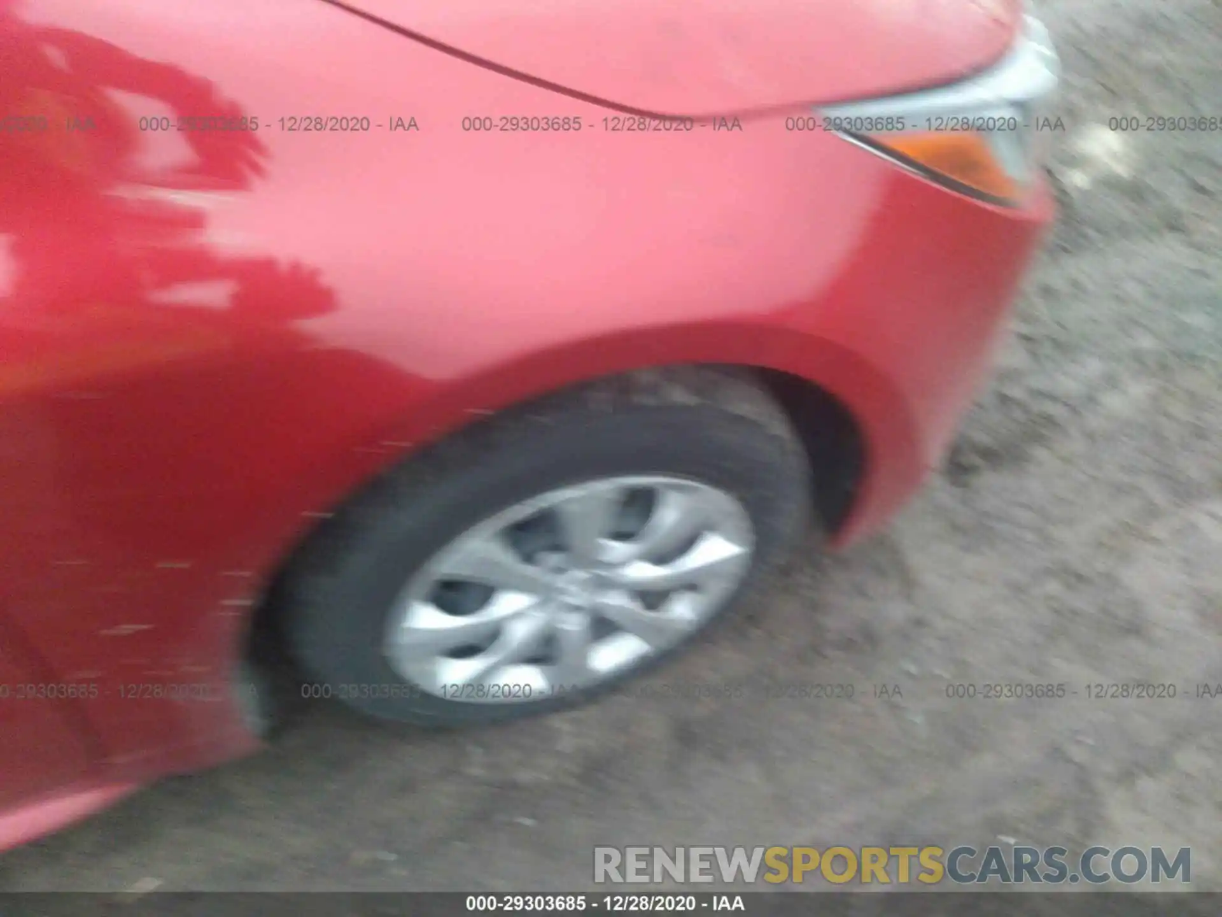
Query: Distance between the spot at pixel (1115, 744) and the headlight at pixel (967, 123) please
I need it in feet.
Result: around 2.8 ft
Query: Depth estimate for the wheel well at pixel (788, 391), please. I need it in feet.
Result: around 5.3 ft
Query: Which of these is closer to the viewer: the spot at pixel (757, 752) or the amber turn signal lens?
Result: the amber turn signal lens
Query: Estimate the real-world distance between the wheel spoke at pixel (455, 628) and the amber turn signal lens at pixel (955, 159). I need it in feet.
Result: around 2.5 ft
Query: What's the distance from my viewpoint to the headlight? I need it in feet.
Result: around 4.9 ft
